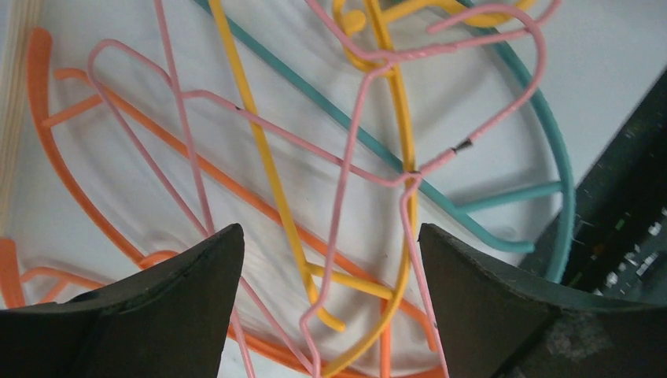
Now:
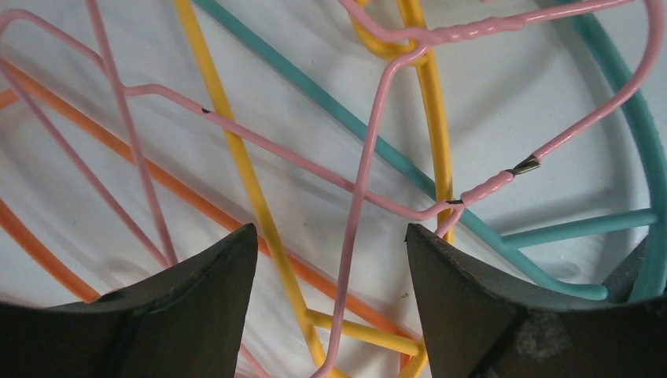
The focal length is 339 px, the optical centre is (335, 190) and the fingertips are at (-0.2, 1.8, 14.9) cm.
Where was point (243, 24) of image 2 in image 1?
[268, 50]
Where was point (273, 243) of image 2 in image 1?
[284, 215]
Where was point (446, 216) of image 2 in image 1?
[409, 185]
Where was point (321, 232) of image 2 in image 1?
[320, 205]
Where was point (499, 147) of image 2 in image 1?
[450, 136]
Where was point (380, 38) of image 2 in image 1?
[360, 57]
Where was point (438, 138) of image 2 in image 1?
[404, 129]
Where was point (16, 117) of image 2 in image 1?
[92, 119]
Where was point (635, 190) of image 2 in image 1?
[549, 166]
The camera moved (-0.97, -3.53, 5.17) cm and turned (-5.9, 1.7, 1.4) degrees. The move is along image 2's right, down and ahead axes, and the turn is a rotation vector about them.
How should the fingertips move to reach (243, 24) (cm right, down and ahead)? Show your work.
Same point in image 1: (268, 50)
Lens distortion: small
With the camera's turn undone = (268, 50) rotated by (5.9, -1.7, -1.4) degrees = (250, 8)
Disparity in y = 8 − 24 = -16 px
Pixels from centre = 8 − 190 = -182 px
Depth = (focal length × move down − pixels from centre × move ahead) / disparity = (339 × (-3.53) − (-182) × 5.17) / (-16) = (-1196.67 − (-940.94)) / (-16) = -255.73 / (-16) = 16.0 cm
Right of the camera = (x − centre x) × depth / focal length = (243 − 335) × 16.0 / 339 = -4.3 cm
Down from the camera = (y − centre y) × depth / focal length = (24 − 190) × 16.0 / 339 = -7.8 cm
Offset = (right, down, depth) − fingertips = (-4.3, -7.8, 16.0) − (-0.2, 1.8, 14.9) = (-4.1, -9.6, 1.1) cm
Is that point where the fingertips would close? no
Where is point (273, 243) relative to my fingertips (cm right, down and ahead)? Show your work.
Same point in image 1: (284, 215)
Lens distortion: small
With the camera's turn undone = (284, 215) rotated by (5.9, -1.7, -1.4) degrees = (274, 181)
Disparity in y = 181 − 243 = -62 px
Pixels from centre = 181 − 190 = -9 px
Depth = (focal length × move down − pixels from centre × move ahead) / disparity = (339 × (-3.53) − (-9) × 5.17) / (-62) = (-1196.67 − (-46.53)) / (-62) = -1150.14 / (-62) = 18.6 cm
Right of the camera = (x − centre x) × depth / focal length = (273 − 335) × 18.6 / 339 = -3.4 cm
Down from the camera = (y − centre y) × depth / focal length = (243 − 190) × 18.6 / 339 = 2.9 cm
Offset = (right, down, depth) − fingertips = (-3.4, 2.9, 18.6) − (-0.2, 1.8, 14.9) = (-3.2, 1.1, 3.7) cm
Is that point where the fingertips would close? no
